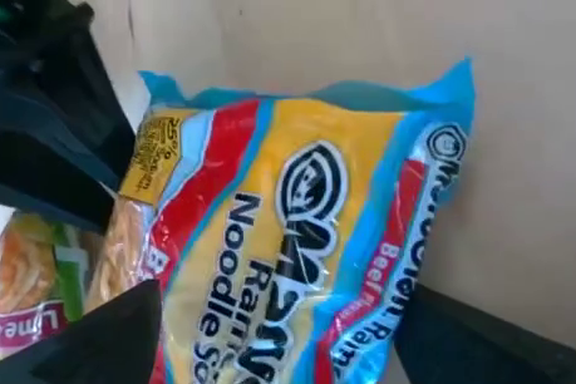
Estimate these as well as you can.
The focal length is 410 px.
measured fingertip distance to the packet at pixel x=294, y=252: 1.9 cm
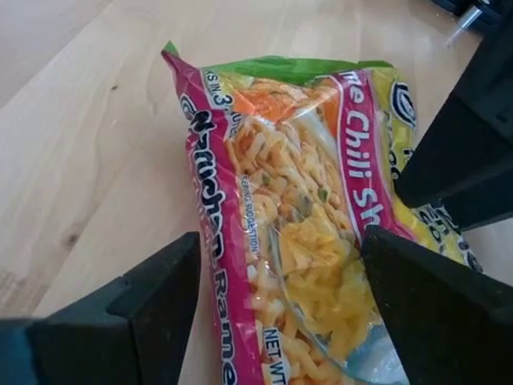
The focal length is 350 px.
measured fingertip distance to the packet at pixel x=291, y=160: 2.9 cm
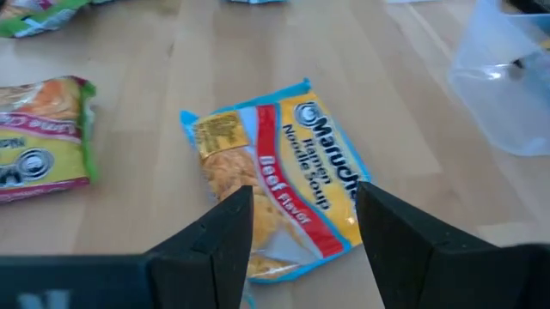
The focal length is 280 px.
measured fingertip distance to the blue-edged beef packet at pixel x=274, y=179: 7.0 cm
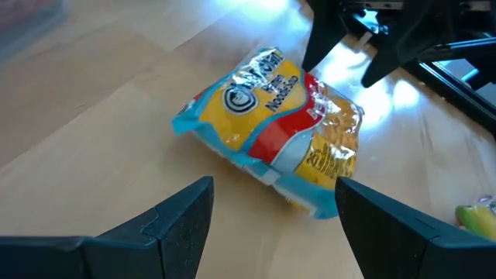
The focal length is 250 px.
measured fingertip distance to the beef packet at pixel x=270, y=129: 5.3 cm
